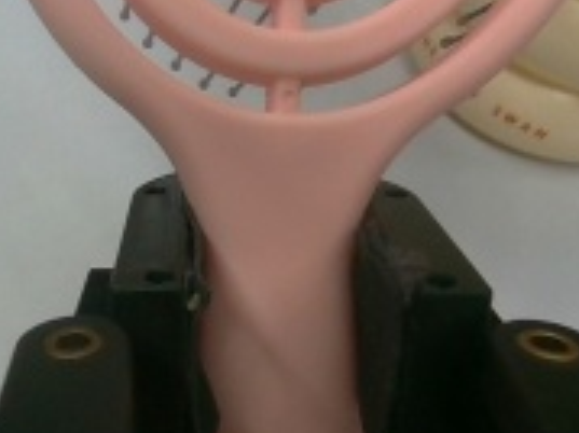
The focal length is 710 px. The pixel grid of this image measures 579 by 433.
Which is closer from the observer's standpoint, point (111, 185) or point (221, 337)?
point (221, 337)

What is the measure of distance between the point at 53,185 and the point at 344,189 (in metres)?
0.148

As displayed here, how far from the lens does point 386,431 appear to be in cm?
7.9

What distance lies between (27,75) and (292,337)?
0.180 metres

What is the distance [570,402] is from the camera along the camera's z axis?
0.065m

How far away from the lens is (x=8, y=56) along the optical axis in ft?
0.756

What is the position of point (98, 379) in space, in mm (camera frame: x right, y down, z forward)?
(-17, 15, 63)

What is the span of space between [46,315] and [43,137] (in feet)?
0.199

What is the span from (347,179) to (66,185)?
5.79 inches

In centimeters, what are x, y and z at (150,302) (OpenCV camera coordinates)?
(-1.5, 0.9, 7.3)

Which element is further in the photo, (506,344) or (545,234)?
(545,234)

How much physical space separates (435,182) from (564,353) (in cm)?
16.1

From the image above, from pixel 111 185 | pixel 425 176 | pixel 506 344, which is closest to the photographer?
pixel 506 344

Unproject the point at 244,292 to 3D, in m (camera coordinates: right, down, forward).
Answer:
(-0.006, 0.009, 0.084)

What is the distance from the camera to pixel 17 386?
2.40 inches

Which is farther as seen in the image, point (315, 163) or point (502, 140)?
point (502, 140)

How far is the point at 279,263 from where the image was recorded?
8.3cm

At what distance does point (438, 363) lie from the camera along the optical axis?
0.251 ft

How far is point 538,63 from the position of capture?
20.4 cm

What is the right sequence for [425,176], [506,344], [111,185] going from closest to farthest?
[506,344] → [111,185] → [425,176]

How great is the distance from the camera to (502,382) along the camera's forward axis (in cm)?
7.0

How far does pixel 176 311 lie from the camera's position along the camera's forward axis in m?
0.073
